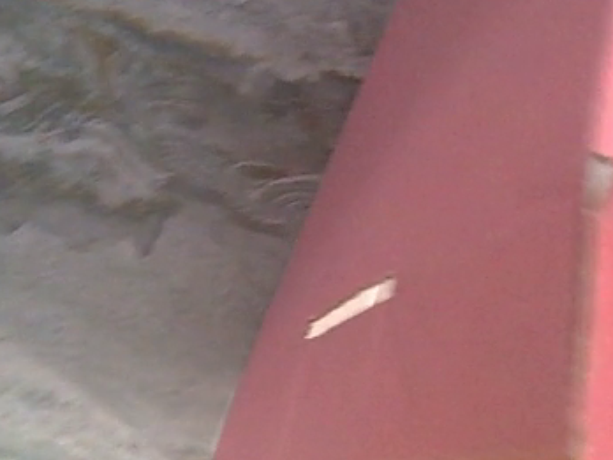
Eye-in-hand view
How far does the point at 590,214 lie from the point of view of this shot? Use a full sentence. The camera sees the point at 590,214 at a depth of 2.7 inches.
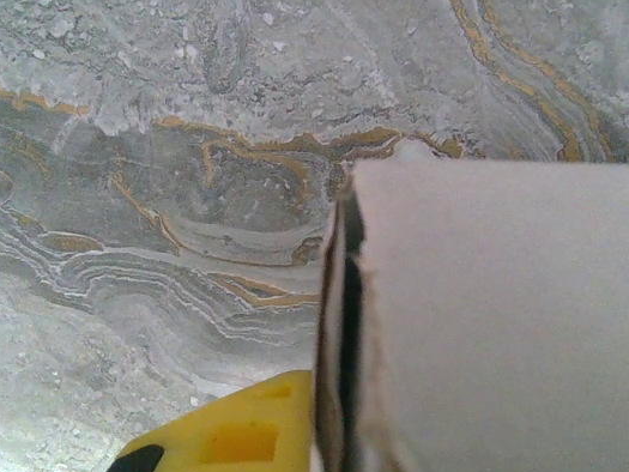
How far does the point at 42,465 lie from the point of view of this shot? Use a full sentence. The camera sees the point at 42,465 at a depth of 5.7 inches.
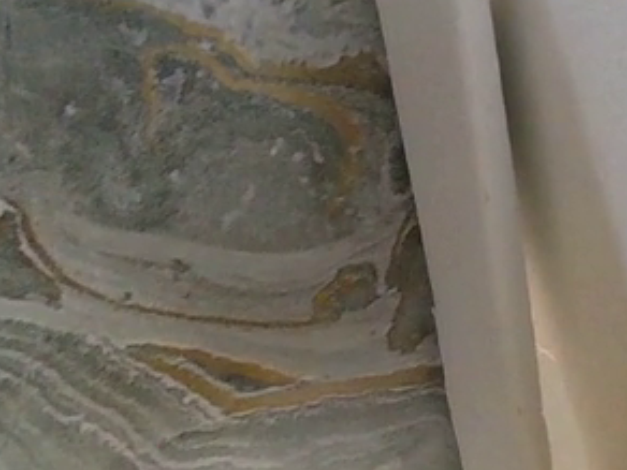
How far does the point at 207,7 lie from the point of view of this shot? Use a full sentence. The camera sees the point at 207,7 at a depth of 4.0 inches.
